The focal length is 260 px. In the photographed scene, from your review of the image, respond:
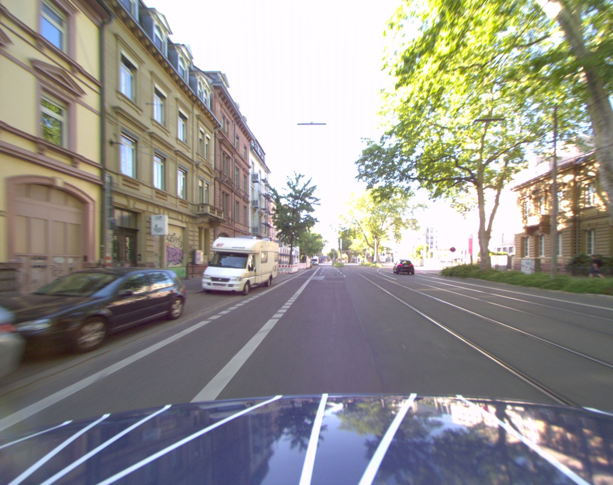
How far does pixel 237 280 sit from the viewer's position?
1171 cm

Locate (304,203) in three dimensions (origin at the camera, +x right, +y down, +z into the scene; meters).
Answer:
(-0.12, -5.69, 40.00)

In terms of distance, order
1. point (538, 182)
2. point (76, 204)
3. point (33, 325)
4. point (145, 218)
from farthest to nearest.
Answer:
1. point (538, 182)
2. point (145, 218)
3. point (76, 204)
4. point (33, 325)

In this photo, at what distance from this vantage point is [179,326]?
7126mm

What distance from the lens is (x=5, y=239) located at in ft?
29.4

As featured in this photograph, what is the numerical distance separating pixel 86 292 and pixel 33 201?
6506mm

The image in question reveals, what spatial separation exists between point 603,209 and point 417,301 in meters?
24.2

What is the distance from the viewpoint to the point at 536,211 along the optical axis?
27.1m

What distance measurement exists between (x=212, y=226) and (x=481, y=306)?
778 inches

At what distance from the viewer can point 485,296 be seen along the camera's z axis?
407 inches

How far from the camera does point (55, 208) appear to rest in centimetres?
1082

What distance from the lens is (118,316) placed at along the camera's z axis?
212 inches

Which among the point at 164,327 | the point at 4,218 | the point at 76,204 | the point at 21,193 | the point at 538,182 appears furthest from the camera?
the point at 538,182

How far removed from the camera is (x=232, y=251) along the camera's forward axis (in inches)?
500

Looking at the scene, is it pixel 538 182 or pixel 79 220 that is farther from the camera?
pixel 538 182

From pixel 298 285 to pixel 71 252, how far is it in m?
10.9

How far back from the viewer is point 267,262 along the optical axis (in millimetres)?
15192

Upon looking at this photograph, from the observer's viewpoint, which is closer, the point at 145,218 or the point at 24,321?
the point at 24,321

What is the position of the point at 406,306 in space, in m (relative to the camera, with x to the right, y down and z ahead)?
(3.36, 2.14, 8.32)

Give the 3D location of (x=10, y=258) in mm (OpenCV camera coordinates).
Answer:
(-9352, 569, 9064)

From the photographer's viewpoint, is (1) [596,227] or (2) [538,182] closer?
(1) [596,227]

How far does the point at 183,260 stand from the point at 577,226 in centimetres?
3371

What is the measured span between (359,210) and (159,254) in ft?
164
